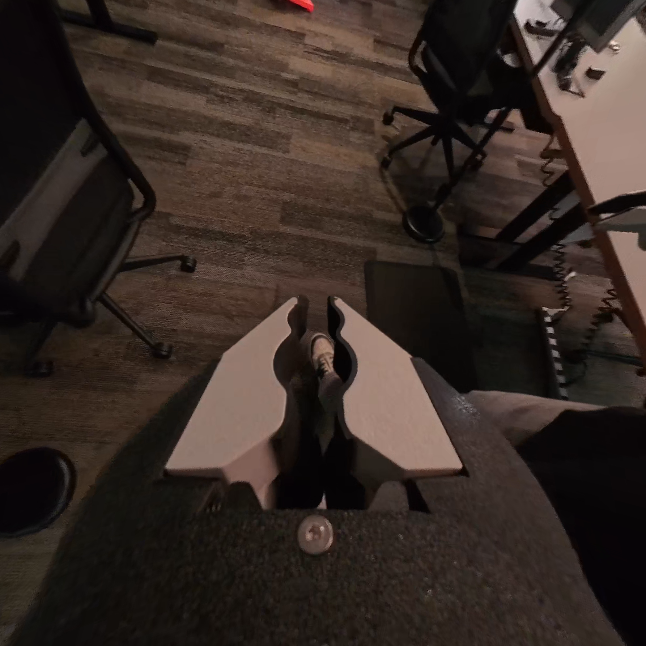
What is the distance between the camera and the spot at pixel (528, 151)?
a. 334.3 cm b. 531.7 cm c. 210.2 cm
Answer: c.
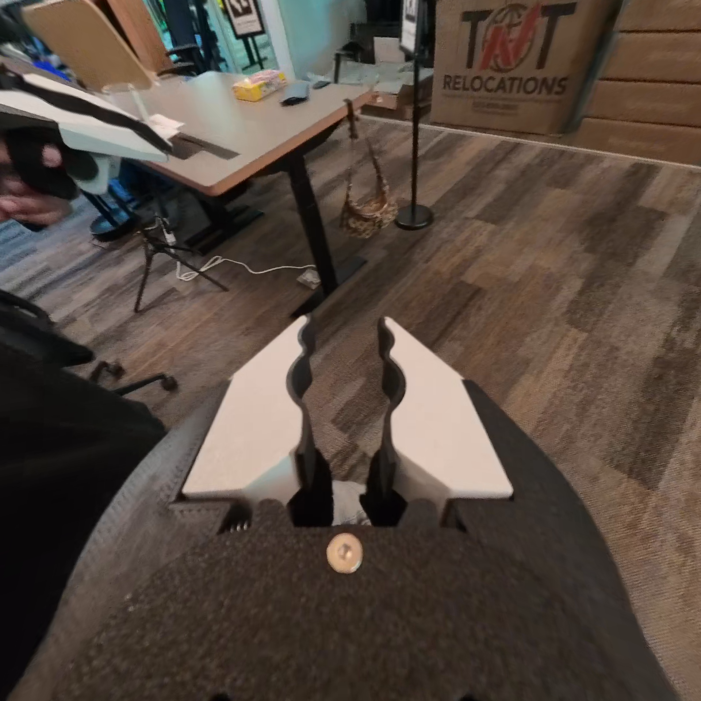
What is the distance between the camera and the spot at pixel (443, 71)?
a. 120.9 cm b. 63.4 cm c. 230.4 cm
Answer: c.
